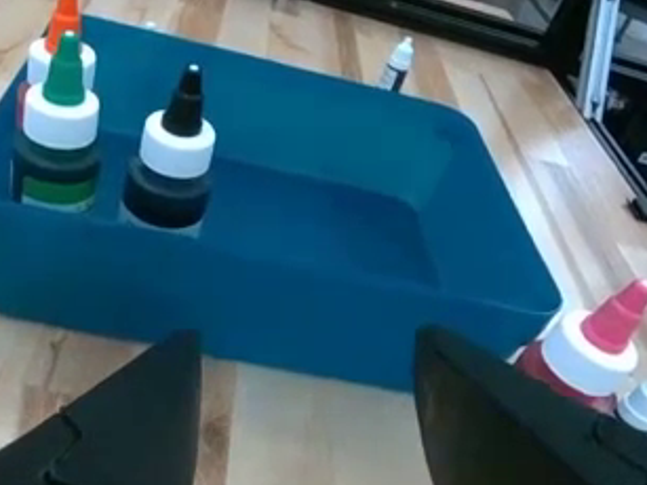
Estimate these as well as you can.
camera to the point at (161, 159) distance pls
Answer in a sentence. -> The distance from the camera to the point at (161, 159) is 0.247 metres.
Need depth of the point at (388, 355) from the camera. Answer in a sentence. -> The range from the camera to the point at (388, 355) is 0.305 metres.
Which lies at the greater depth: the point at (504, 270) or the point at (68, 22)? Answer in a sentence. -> Comparing how far the point at (504, 270) and the point at (68, 22) are from the camera, the farther is the point at (504, 270).
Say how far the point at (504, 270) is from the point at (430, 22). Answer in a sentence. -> The point at (504, 270) and the point at (430, 22) sit about 0.489 metres from each other.
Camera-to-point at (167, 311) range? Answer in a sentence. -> In this image, the depth of the point at (167, 311) is roughly 0.280 metres.
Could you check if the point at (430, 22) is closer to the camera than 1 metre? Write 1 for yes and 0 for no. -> 1
